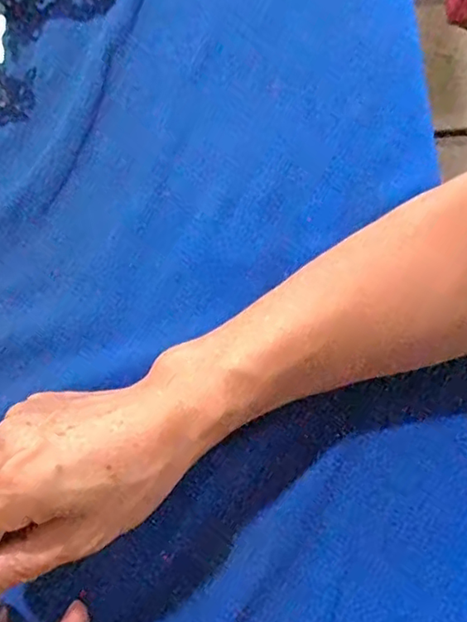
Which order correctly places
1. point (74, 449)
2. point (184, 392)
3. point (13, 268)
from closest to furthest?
1. point (74, 449)
2. point (184, 392)
3. point (13, 268)

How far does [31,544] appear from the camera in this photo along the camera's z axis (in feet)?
0.85

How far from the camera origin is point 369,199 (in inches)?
14.80

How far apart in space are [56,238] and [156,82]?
127 mm

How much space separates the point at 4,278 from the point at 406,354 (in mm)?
251

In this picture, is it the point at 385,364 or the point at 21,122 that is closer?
the point at 385,364

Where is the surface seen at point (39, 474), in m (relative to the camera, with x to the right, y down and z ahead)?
(-0.084, 0.071, 0.243)

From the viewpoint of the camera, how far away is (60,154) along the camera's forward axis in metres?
0.38

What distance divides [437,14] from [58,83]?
978 mm

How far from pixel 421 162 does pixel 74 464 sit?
28.4cm

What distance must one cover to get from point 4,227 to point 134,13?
175mm

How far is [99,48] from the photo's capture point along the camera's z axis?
1.289 ft

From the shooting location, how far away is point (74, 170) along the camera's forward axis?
379 millimetres

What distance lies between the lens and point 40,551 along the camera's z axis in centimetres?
26.0

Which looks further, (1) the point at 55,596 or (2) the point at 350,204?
(2) the point at 350,204

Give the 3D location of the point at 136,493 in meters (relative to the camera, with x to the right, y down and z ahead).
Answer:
(-0.046, 0.086, 0.265)

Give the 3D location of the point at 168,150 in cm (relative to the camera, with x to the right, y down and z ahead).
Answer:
(-4.4, -10.7, 38.6)

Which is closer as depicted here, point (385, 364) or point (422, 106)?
point (385, 364)

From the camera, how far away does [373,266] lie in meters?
0.30

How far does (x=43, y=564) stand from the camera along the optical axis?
0.26 metres

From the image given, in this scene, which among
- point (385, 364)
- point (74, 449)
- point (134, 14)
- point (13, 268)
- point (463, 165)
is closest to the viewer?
point (74, 449)

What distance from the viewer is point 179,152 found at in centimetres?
38.8

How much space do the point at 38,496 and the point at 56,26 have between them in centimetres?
31.7
